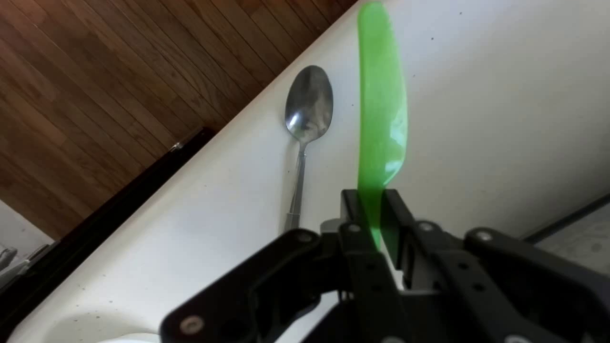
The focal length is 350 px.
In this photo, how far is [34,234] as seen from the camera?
145.0cm

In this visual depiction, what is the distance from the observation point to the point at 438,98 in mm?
253

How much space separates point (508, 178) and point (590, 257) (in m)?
0.087

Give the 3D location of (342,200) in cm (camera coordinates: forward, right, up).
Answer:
(16.0, 1.6, -1.2)

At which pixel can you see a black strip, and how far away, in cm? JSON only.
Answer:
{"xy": [119, 200], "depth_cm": 62.0}

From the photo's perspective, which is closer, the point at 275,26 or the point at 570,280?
the point at 570,280

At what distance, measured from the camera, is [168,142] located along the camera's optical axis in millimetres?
1289

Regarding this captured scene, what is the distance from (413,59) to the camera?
0.244 meters

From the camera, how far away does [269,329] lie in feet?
0.324

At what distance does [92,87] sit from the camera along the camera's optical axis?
1.224m

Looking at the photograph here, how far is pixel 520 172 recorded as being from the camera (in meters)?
0.273

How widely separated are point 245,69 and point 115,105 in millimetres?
492

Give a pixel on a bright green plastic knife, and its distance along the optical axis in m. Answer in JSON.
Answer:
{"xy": [381, 95], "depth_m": 0.149}

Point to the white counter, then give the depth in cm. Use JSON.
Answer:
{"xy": [228, 205], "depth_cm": 29.0}

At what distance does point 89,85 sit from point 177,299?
1174 mm

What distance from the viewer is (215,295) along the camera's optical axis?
92 millimetres

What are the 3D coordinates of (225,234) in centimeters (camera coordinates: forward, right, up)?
(30.1, -7.1, -5.2)

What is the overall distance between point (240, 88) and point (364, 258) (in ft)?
3.823

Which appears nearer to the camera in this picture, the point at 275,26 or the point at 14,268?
the point at 14,268

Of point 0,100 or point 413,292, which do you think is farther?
point 0,100

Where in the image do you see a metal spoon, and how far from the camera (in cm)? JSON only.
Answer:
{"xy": [310, 104], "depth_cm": 23.5}
